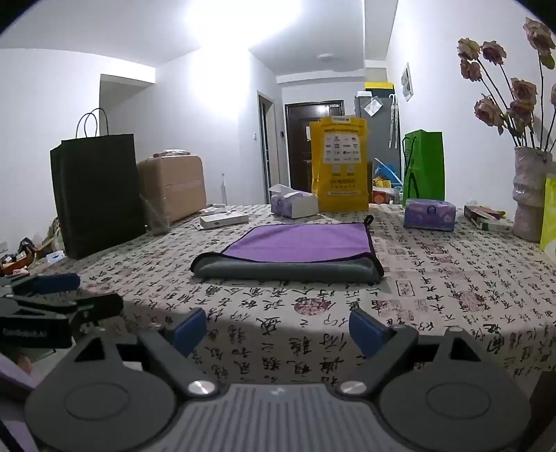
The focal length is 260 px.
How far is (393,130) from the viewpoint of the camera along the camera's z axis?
2779mm

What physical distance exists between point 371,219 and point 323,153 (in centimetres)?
27.0

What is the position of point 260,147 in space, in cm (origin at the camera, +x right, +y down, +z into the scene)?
(-28.0, -156.0, 369.4)

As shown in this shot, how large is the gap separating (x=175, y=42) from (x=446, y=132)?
3301 millimetres

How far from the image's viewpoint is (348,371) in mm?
244

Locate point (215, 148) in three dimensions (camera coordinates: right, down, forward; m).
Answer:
(-0.809, -1.312, 3.053)

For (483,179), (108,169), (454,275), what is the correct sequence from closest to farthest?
(454,275)
(108,169)
(483,179)

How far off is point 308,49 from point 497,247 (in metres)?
3.975

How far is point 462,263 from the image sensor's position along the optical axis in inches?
14.28

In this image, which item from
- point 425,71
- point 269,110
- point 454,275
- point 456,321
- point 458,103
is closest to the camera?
point 456,321

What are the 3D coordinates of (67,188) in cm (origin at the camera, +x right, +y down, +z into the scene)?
(-53.1, -15.6, 47.1)

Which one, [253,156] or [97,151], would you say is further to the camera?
[253,156]

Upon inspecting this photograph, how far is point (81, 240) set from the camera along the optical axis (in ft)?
1.735

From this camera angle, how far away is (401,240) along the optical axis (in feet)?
1.641

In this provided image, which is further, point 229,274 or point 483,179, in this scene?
point 483,179

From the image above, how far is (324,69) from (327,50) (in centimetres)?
80.7

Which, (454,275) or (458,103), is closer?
(454,275)

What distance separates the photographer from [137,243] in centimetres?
62.9

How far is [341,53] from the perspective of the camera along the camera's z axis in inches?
120.38

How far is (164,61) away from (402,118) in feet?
11.126

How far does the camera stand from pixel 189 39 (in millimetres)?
2349

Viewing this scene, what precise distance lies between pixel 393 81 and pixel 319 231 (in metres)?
3.297

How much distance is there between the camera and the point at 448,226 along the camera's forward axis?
524 millimetres
